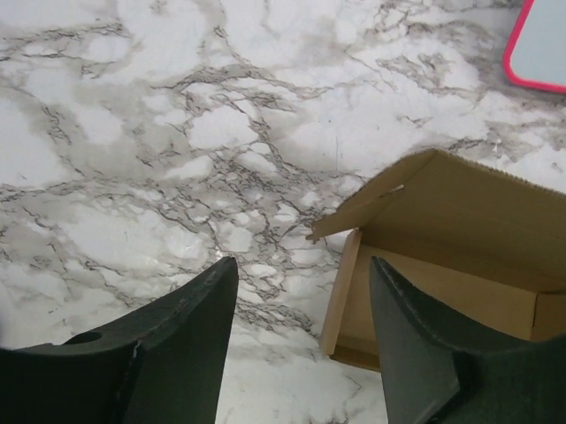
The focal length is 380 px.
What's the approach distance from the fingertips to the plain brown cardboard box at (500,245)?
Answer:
4.8 centimetres
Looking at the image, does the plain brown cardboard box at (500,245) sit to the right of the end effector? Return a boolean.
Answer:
true
